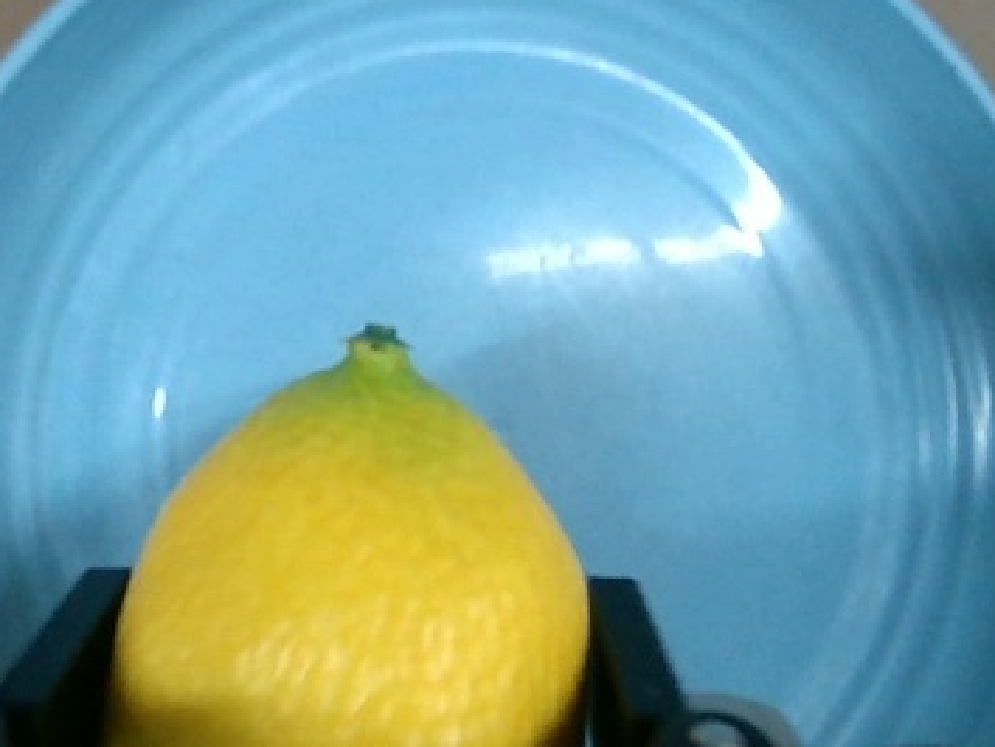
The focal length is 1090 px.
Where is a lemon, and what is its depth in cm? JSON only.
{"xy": [352, 644], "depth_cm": 11.4}
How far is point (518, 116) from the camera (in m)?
0.192
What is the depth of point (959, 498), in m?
0.186
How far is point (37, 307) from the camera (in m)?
0.175
